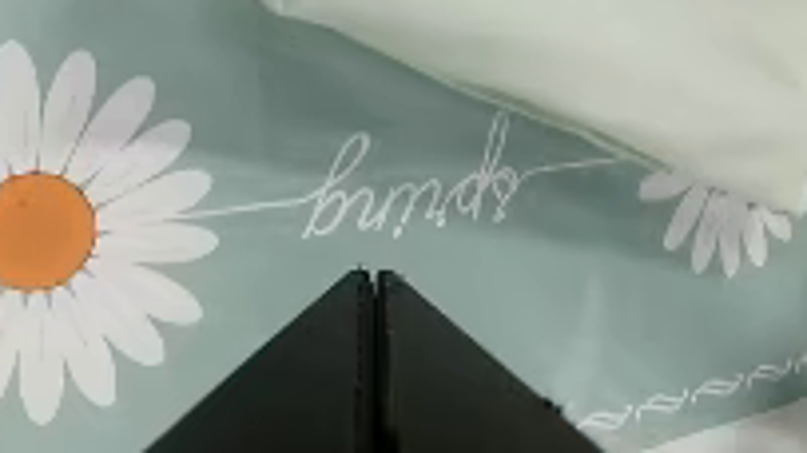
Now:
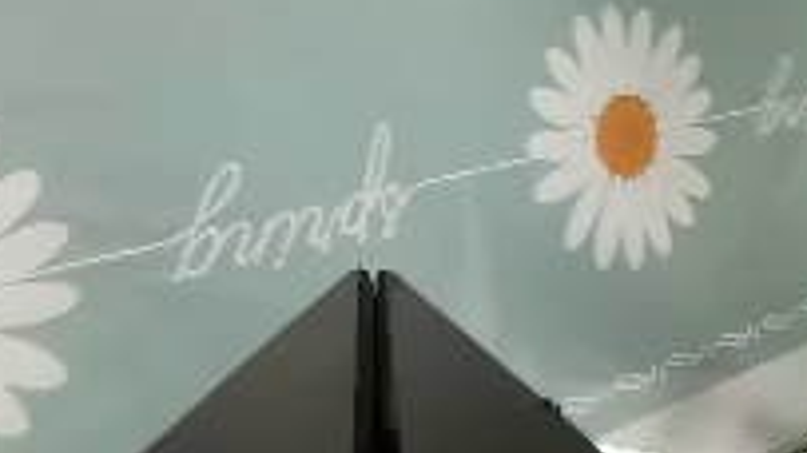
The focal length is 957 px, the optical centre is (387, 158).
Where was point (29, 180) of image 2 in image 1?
[181, 129]
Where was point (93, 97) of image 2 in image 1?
[245, 58]
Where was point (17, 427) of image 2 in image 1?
[155, 356]
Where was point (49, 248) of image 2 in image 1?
[193, 195]
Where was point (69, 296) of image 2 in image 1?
[208, 240]
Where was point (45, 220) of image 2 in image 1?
[192, 169]
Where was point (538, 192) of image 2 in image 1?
[642, 190]
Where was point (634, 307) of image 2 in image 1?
[725, 314]
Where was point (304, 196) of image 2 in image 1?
[425, 171]
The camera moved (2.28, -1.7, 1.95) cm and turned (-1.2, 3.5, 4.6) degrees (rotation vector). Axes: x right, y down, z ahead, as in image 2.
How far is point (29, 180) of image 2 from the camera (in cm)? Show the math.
In image 1: (181, 129)
Lens distortion: small
Without the rotation = (181, 129) rotated by (1.2, -3.5, -4.6) degrees = (116, 128)
Shift in x = 116 − 29 = 87 px
Pixels from centre = 116 − 387 = -271 px
Depth = (focal length × move right − pixels from centre × move ahead) ÷ shift = (957 × 2.28 − (-271) × 1.95) ÷ 87 = (2181.96 − (-528.45)) ÷ 87 = 2710.41 ÷ 87 = 31.2 cm
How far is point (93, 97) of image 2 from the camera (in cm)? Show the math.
In image 1: (245, 58)
Lens distortion: small
Without the rotation = (245, 58) rotated by (1.2, -3.5, -4.6) degrees = (176, 51)
Shift in x = 176 − 93 = 83 px
Pixels from centre = 176 − 387 = -211 px
Depth = (focal length × move right − pixels from centre × move ahead) ÷ shift = (957 × 2.28 − (-211) × 1.95) ÷ 83 = (2181.96 − (-411.45)) ÷ 83 = 2593.41 ÷ 83 = 31.2 cm
